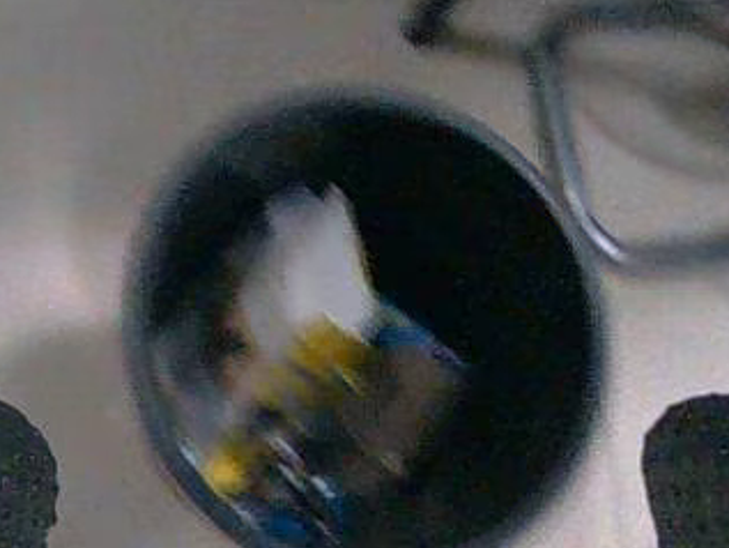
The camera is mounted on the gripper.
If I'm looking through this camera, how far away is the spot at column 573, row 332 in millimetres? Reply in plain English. 529 millimetres from the camera.
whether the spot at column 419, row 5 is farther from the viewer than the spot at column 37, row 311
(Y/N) Y.
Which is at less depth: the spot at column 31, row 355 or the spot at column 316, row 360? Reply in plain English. The spot at column 316, row 360 is the nearer one.
